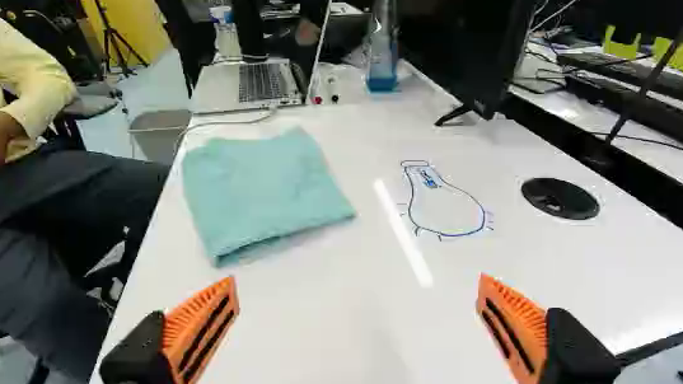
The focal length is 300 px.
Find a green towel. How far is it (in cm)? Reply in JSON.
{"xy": [261, 191], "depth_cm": 37.3}
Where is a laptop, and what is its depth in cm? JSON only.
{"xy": [248, 84], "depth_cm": 69.9}
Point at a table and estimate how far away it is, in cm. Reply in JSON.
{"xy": [354, 281], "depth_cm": 28.4}
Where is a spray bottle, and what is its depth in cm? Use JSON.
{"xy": [384, 22], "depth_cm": 63.0}
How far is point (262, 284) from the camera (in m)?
0.28
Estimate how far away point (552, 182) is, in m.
0.41
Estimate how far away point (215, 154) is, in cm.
44.0
